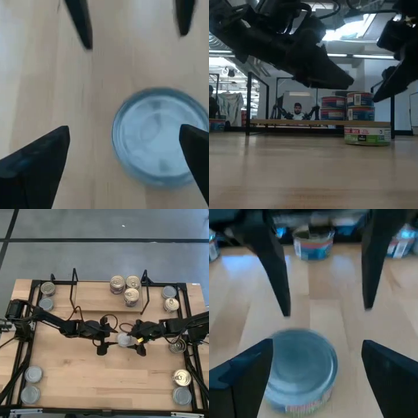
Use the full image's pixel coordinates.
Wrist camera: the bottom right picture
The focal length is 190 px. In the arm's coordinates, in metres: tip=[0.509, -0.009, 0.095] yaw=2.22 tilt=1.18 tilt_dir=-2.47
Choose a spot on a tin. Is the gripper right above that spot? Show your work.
Tin: at (302, 368)
Spot straight below the gripper: (316, 400)
Error right in the image ≈ -0.011 m
Error up in the image ≈ 0.025 m
Image right, in the arm's axes = (cos(yaw), sin(yaw)) = (cos(2.22), sin(2.22)) = (-0.605, 0.797)
Image up, in the arm's axes = (-sin(yaw), cos(yaw)) = (-0.797, -0.605)
Move = error right · image right + error up · image up = -0.011 · (-0.605, 0.797) + 0.025 · (-0.797, -0.605) = (-0.013, -0.024) m
New position = tip + move = (0.509, -0.009) + (-0.013, -0.024) = (0.496, -0.033) m
Length of the move = √((-0.013)² + (-0.024)²) = 0.027 m
Lined up (within 0.02 m)? 0.027 ≥ 0.02, so no
